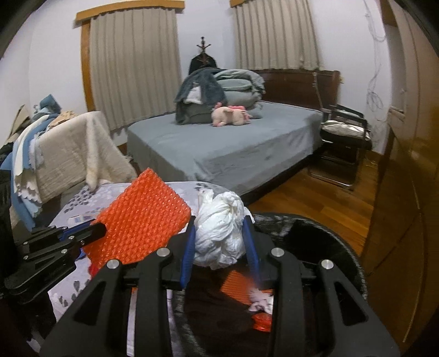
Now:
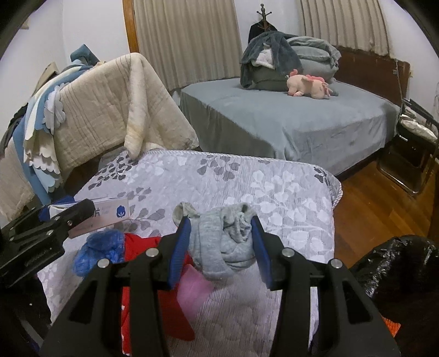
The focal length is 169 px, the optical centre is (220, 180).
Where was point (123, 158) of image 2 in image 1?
[85, 191]
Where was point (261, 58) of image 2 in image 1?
[191, 95]
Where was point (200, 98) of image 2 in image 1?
[142, 137]
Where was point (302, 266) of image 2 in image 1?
on the gripper
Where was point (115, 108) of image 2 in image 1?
[78, 154]
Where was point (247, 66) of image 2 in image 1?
[180, 104]
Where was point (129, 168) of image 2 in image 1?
[90, 197]
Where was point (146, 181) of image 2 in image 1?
[102, 203]
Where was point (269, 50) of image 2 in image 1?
[198, 87]
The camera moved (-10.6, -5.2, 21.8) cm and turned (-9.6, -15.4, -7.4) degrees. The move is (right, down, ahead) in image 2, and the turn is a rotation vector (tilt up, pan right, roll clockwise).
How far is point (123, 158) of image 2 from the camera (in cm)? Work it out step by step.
Match in image 1: (85, 191)
Lens distortion: too large to triangulate
Depth ≈ 43.8 cm
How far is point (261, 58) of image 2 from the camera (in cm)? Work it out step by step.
Match in image 1: (191, 95)
Lens distortion: too large to triangulate
Depth ≈ 98.2 cm
